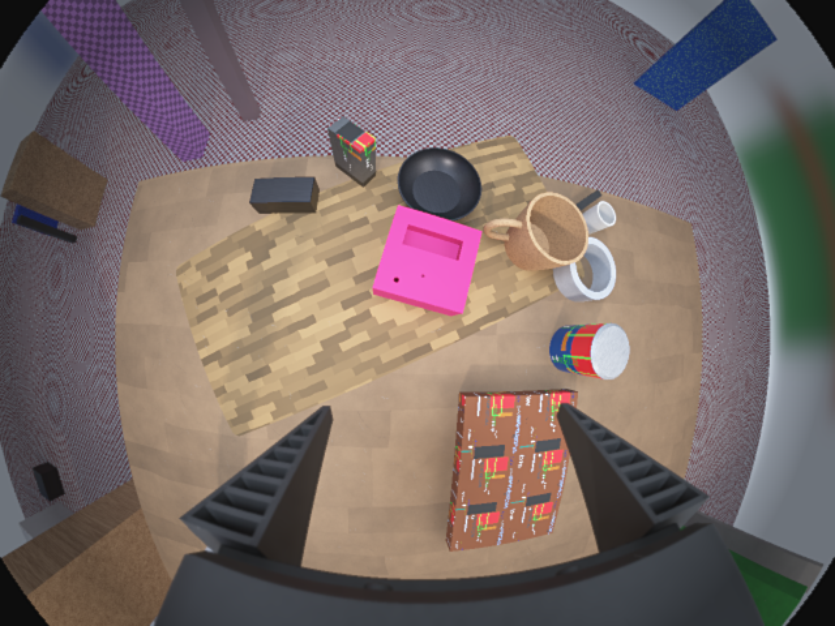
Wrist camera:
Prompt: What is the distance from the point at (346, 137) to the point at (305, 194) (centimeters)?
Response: 9.4 cm

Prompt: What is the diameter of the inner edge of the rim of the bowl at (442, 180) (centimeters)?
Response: 11.6 cm

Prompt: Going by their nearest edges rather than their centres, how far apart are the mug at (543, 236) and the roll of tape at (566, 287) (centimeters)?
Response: 0.6 cm

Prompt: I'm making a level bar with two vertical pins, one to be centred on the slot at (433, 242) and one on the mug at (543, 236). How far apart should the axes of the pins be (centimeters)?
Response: 16.2 cm

